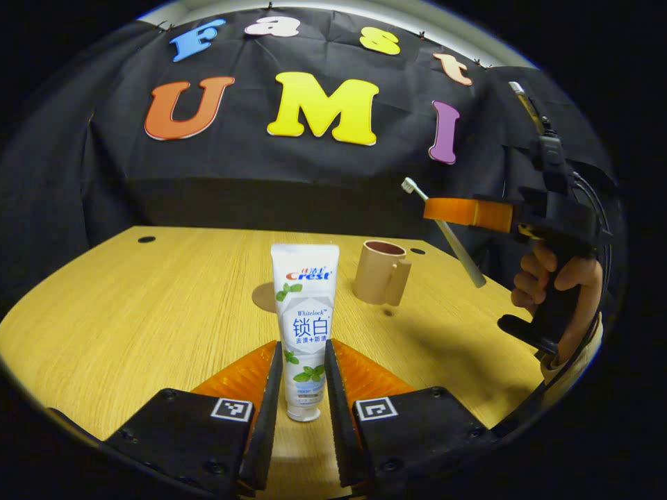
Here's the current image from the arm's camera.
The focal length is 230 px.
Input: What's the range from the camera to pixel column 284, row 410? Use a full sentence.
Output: The distance between the lens and pixel column 284, row 410 is 0.152 meters.
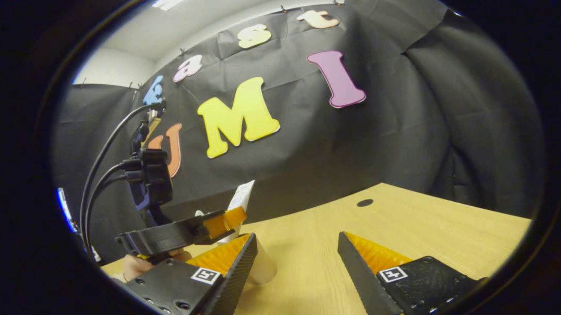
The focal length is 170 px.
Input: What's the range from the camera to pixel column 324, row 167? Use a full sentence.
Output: The distance between the lens and pixel column 324, row 167 is 0.595 meters.
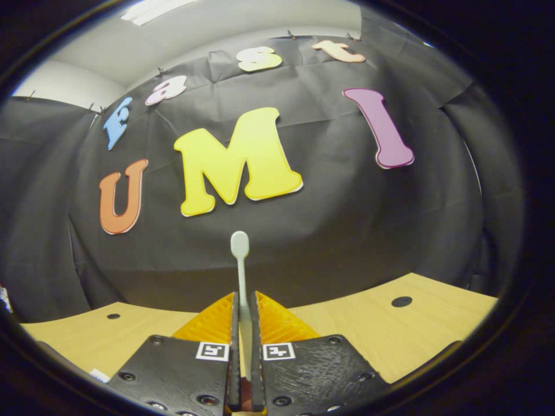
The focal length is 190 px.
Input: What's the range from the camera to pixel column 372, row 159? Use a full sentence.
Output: The distance between the lens and pixel column 372, row 159 is 0.437 meters.
